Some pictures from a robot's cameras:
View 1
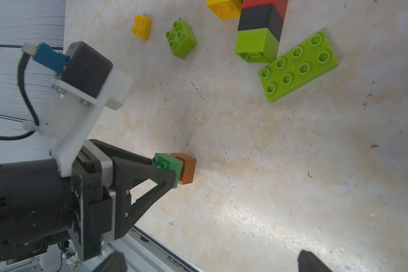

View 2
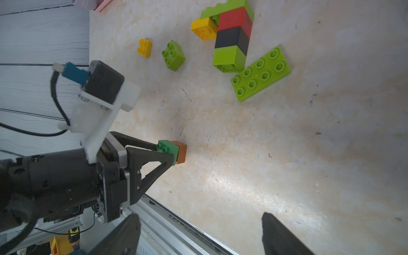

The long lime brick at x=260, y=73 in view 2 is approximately 3.3 cm in width.
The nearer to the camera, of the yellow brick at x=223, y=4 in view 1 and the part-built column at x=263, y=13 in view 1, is the part-built column.
